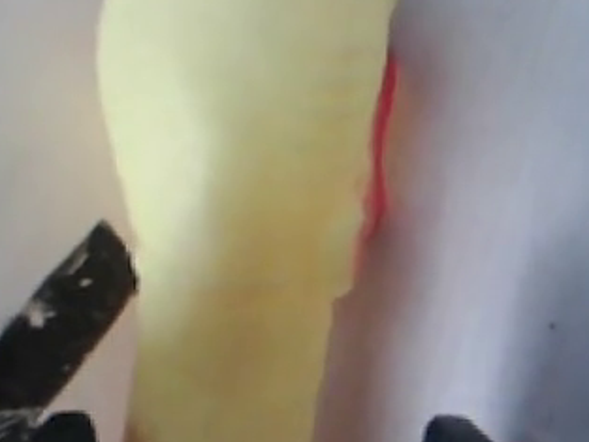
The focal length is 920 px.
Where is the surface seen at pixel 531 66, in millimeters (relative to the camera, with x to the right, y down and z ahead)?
(34, -22, 134)

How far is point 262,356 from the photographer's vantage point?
119 millimetres

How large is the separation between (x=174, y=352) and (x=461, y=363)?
0.046 meters

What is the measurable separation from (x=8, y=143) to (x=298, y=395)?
51mm

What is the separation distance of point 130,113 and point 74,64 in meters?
0.019

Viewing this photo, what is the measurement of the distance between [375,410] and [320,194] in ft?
0.154

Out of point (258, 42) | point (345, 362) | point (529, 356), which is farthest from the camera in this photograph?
point (345, 362)

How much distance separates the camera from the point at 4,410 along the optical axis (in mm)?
128

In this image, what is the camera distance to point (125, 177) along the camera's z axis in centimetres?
11.8

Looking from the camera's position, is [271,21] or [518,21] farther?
[518,21]

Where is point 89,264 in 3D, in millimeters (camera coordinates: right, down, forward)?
(-30, 6, 133)

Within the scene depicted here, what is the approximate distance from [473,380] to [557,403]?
0.043 ft

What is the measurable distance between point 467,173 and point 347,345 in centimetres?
3.6

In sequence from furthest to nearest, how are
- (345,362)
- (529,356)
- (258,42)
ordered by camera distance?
1. (345,362)
2. (529,356)
3. (258,42)

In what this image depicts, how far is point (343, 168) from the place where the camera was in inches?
4.70

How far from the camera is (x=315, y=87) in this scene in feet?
0.372

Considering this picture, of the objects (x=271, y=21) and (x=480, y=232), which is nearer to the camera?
(x=271, y=21)

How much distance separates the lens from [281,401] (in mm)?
122

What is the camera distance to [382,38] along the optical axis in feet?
0.400

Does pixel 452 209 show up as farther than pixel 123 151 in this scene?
Yes

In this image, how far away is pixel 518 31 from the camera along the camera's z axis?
0.136 metres

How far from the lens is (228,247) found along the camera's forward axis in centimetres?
11.3

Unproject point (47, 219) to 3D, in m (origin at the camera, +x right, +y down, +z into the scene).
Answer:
(-0.034, 0.000, 0.126)
